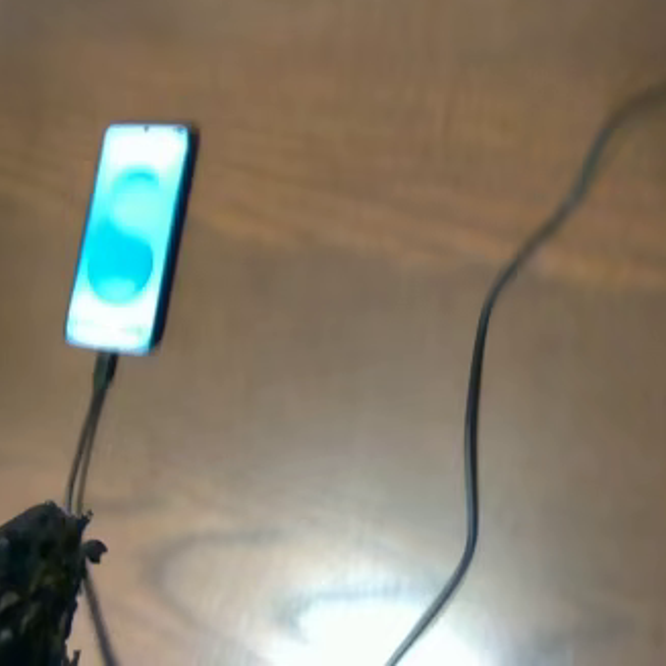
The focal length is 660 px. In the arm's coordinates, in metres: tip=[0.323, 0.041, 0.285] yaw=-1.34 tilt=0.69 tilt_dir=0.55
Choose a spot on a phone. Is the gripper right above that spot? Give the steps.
Phone: at (149, 149)
Going straight down, the gripper lands at: (511, 471)
Offset right in the image ≈ -0.242 m
Offset up in the image ≈ 0.215 m
Image right, in the arm's axes = (cos(yaw), sin(yaw)) = (cos(-1.34), sin(-1.34)) = (0.229, -0.973)
Image up, in the arm's axes = (-sin(yaw), cos(yaw)) = (0.973, 0.229)
Move = offset right × image right + offset up × image up = -0.242 × (0.229, -0.973) + 0.215 × (0.973, 0.229) = (0.154, 0.285) m
New position = tip + move = (0.323, 0.041) + (0.154, 0.285) = (0.477, 0.326) m
Distance to move = √(0.154² + 0.285²) = 0.324 m
Lined up (within 0.02 m)? 0.324 ≥ 0.02, so no
